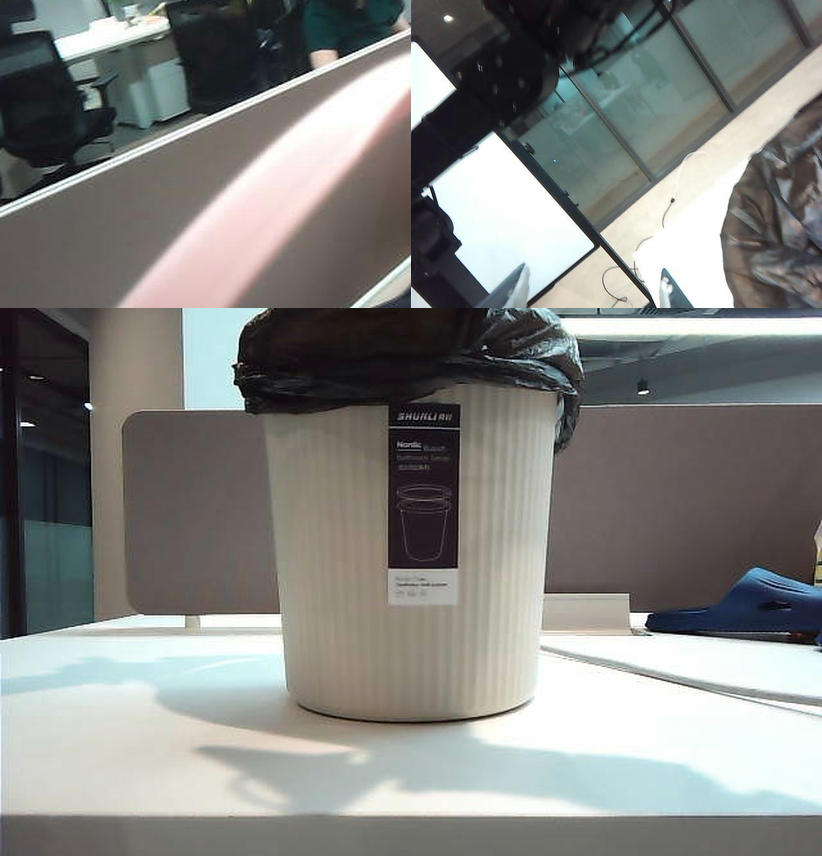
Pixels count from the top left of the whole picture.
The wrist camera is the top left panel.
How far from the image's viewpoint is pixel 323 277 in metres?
0.763

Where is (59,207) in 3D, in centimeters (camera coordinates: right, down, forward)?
(-12.1, 4.4, 53.5)

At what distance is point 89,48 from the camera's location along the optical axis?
153.20 inches

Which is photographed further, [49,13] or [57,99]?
[49,13]

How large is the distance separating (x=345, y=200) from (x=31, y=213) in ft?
1.317

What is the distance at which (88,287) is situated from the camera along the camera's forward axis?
0.563 m

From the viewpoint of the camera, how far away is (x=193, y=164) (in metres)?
0.613

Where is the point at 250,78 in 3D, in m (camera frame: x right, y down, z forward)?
(0.247, -0.413, 3.351)

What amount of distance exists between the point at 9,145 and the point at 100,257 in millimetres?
3023

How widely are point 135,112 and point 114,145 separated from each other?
29.5cm

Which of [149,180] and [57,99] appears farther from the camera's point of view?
[57,99]

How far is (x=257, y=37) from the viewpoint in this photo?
330.1 cm

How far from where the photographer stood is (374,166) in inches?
31.24

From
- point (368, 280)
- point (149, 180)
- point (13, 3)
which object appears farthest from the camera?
point (13, 3)

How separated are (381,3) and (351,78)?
1.477 metres

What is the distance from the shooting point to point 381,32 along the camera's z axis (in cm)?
207.4

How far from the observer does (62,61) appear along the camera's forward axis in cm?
335.7
